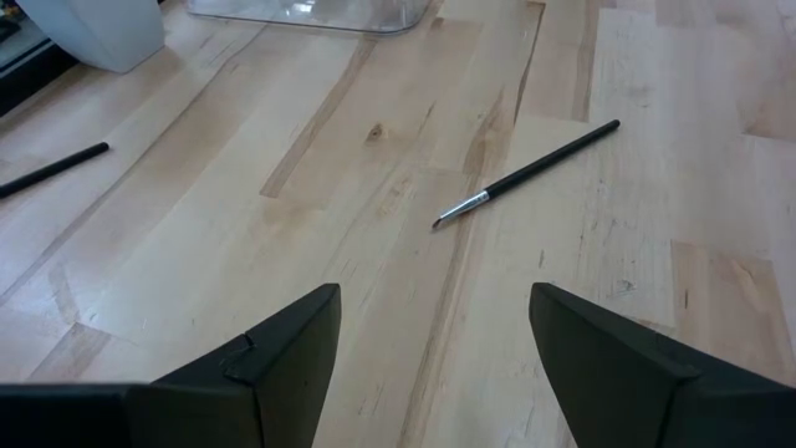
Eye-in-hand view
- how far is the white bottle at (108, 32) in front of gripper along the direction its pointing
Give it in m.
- Estimated 0.225 m.
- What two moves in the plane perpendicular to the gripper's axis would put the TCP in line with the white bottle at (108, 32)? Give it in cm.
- The gripper should go 22.5 cm left and 9.0 cm up.
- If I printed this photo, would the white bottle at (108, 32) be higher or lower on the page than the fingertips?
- In the photo, the white bottle at (108, 32) appears higher than the fingertips.
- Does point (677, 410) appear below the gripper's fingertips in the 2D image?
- Yes.
